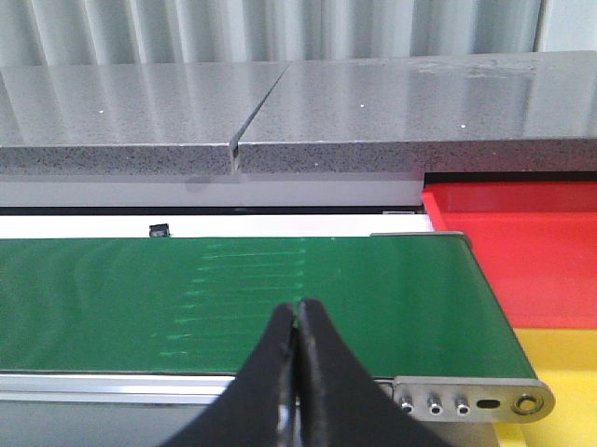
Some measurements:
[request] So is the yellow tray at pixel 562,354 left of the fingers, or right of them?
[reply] My answer: right.
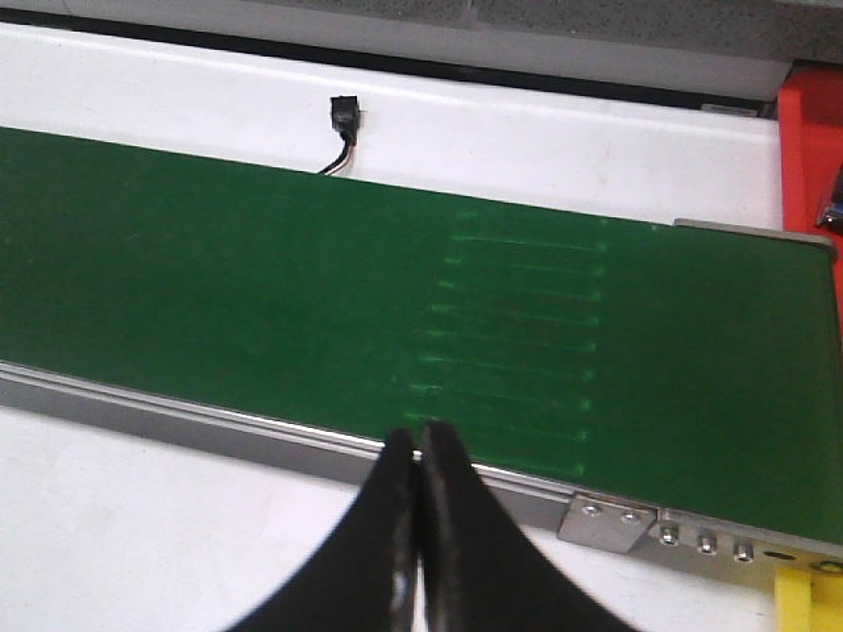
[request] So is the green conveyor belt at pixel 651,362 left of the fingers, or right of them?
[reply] My answer: right.
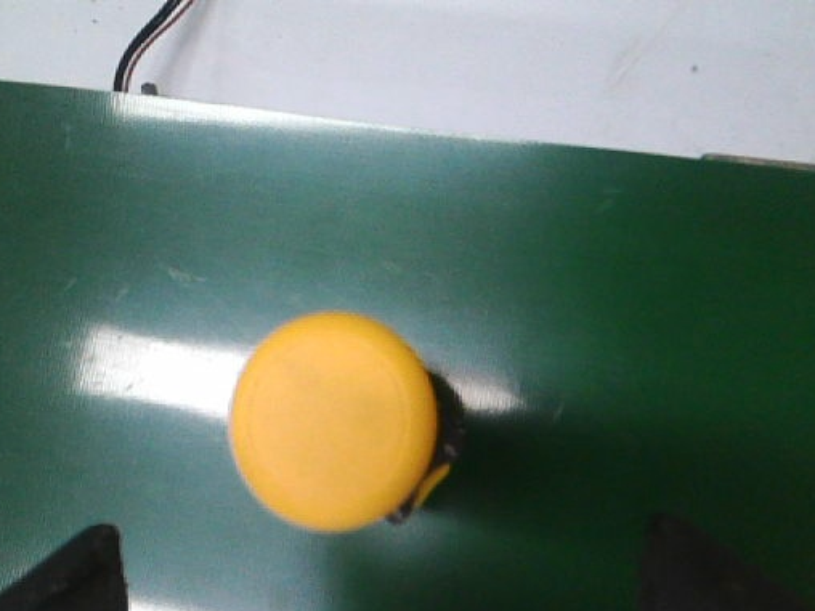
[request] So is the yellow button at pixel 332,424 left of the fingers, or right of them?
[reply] My answer: left.
